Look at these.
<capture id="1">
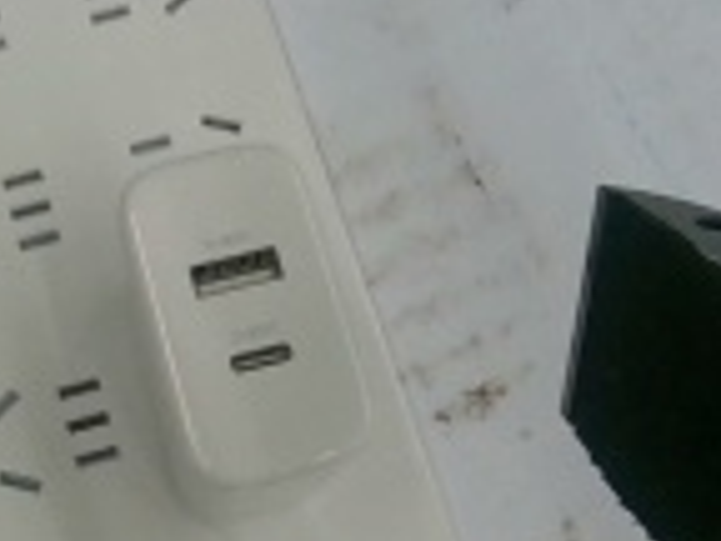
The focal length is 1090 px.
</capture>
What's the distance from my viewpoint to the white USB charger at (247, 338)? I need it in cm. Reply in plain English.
That's 14.9 cm.
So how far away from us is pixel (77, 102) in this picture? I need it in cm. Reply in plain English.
Looks like 20.7 cm.
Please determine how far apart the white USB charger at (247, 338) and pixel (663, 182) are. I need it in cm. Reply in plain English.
approx 13.6 cm
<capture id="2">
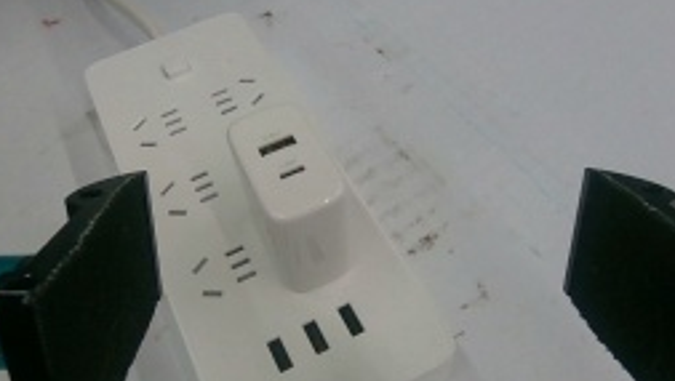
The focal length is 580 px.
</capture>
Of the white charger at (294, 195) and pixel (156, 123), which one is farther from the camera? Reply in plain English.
Pixel (156, 123) is further away.
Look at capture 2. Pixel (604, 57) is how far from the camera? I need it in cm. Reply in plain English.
Maybe 31.8 cm.
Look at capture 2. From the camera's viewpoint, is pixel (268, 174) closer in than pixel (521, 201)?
yes
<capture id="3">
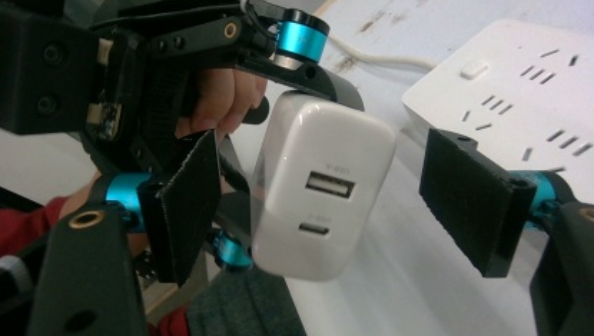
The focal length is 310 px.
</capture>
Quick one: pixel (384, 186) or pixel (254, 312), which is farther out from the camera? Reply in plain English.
That would be pixel (254, 312).
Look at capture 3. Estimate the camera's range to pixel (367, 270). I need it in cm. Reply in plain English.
Close to 19.7 cm.
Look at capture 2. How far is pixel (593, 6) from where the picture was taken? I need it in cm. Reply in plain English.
34.2 cm from the camera.
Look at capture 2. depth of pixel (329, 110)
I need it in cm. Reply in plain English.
Depth: 30.7 cm.
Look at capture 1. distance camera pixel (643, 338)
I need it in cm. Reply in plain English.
It's roughly 11.1 cm from the lens.
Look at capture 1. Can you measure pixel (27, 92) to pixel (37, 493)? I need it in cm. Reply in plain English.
About 7.8 cm, straight-line.
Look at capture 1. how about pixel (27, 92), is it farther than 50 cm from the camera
no
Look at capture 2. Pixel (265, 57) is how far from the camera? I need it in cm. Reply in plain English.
Somewhere near 28.9 cm.
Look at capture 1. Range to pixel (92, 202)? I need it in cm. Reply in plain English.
20.1 cm, roughly.
